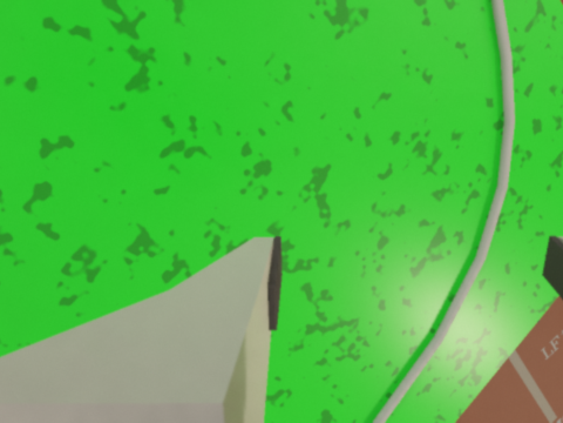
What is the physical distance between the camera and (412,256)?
225 millimetres

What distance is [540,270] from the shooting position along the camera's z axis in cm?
25.1

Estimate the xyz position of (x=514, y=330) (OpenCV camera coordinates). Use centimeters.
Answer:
(11.5, 5.9, 25.6)

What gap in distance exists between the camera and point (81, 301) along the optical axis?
187 millimetres

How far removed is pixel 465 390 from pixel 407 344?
0.05 meters

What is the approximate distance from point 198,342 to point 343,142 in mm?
152

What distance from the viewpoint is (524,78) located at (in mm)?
219

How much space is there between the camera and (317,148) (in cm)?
19.9

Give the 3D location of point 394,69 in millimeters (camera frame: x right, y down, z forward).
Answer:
(43, -54, 200)

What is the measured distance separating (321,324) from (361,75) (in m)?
0.10

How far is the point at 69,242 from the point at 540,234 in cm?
20.2

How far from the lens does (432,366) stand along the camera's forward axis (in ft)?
0.80

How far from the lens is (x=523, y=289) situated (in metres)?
0.25

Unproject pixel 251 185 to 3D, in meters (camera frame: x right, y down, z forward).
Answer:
(-0.011, -0.010, 0.194)

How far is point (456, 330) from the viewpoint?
0.801 ft

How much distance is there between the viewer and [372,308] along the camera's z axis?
0.23 meters

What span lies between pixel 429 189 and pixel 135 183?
11.7 centimetres

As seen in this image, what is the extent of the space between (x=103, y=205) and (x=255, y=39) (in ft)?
0.25
